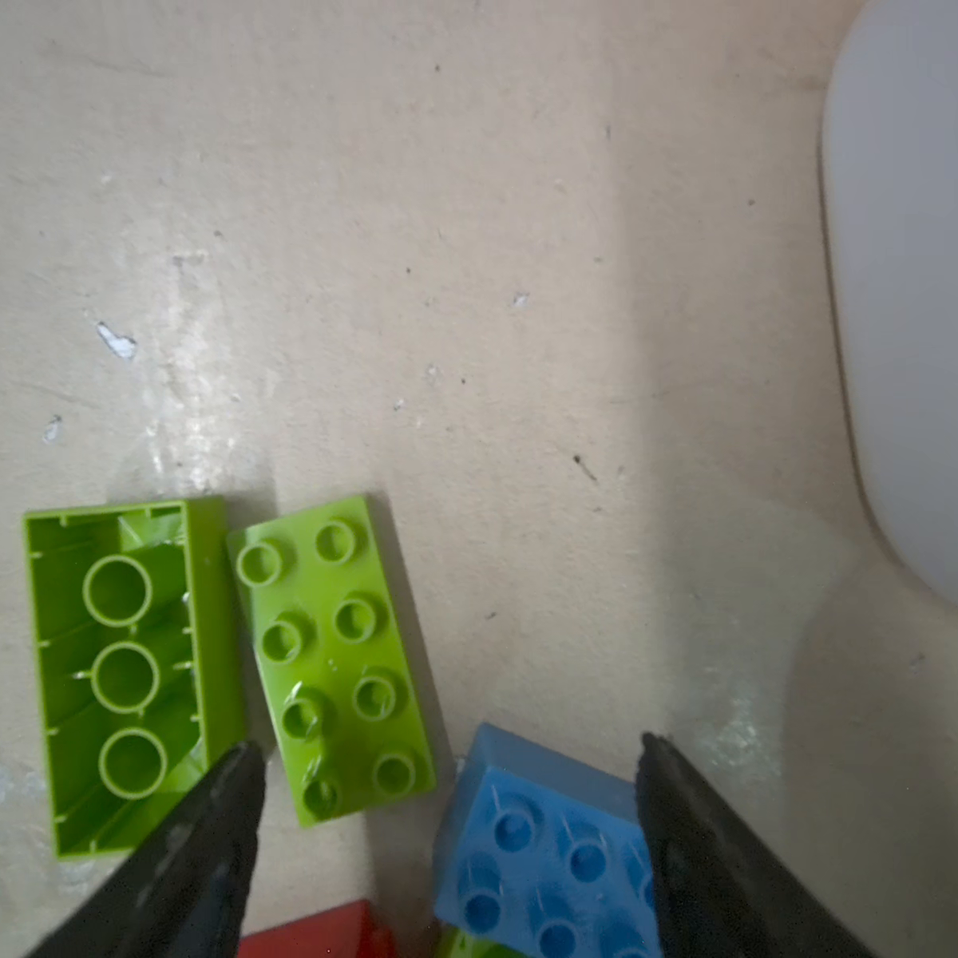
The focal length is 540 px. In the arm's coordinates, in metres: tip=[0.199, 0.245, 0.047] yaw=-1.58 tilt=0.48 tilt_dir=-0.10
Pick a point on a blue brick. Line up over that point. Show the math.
Blue brick: at (541, 860)
Where the gripper would land: (437, 697)
Offset right in the image ≈ 0.020 m
Offset up in the image ≈ -0.025 m
Image right, in the arm's axes = (cos(yaw), sin(yaw)) = (cos(-1.58), sin(-1.58)) = (-0.009, -1.000)
Image up, in the arm's axes = (-sin(yaw), cos(yaw)) = (1.000, -0.009)
Move = offset right × image right + offset up × image up = 0.020 × (-0.009, -1.000) + (-0.025) × (1.000, -0.009) = (-0.025, -0.020) m
Goal = tip + move = (0.199, 0.245) + (-0.025, -0.020) = (0.174, 0.225) m
Distance to move = √((-0.025)² + (-0.020)²) = 0.032 m
Lined up before moving (within 0.02 m)? 0.032 ≥ 0.02, so no
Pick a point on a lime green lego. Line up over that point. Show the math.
Lime green lego: at (126, 567)
Where the gripper would land: (437, 697)
Offset right in the image ≈ -0.063 m
Offset up in the image ≈ 0.032 m
Image right, in the arm's axes = (cos(yaw), sin(yaw)) = (cos(-1.58), sin(-1.58)) = (-0.009, -1.000)
Image up, in the arm's axes = (-sin(yaw), cos(yaw)) = (1.000, -0.009)
Move = offset right × image right + offset up × image up = -0.063 × (-0.009, -1.000) + 0.032 × (1.000, -0.009) = (0.033, 0.063) m
Goal = tip + move = (0.199, 0.245) + (0.033, 0.063) = (0.232, 0.308) m
Distance to move = √(0.033² + 0.063²) = 0.071 m
Lined up before moving (within 0.02 m)? 0.071 ≥ 0.02, so no
